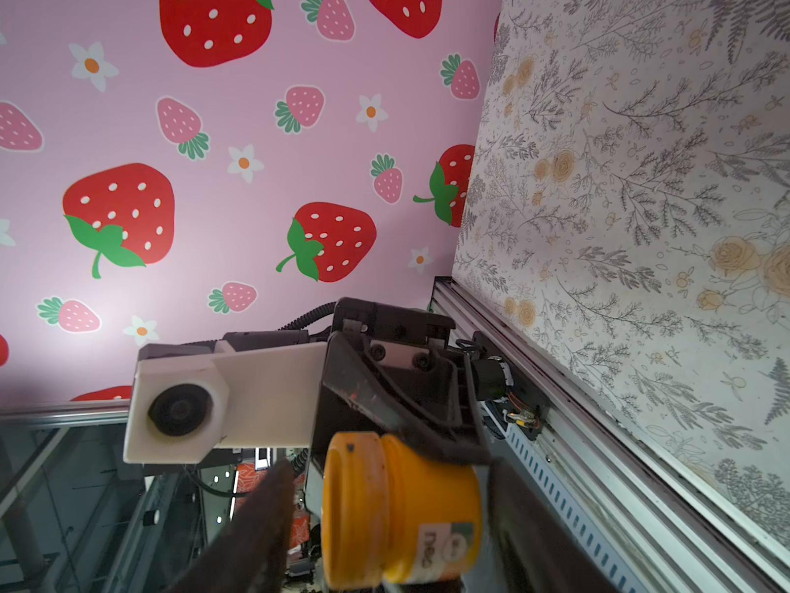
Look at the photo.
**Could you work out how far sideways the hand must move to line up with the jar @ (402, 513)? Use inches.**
right: 0.1

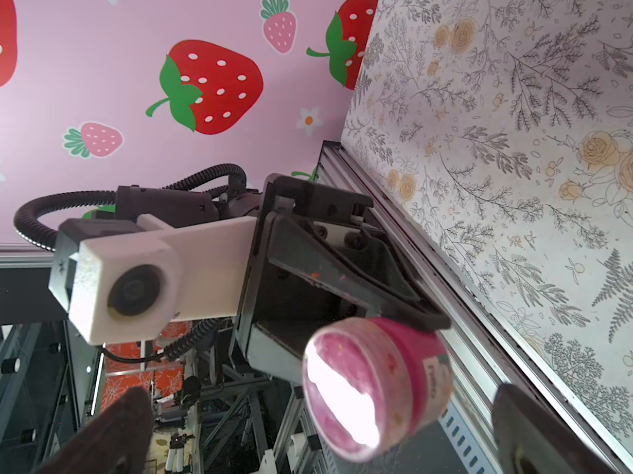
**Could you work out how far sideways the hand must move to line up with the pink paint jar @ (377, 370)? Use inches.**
right: 0.6

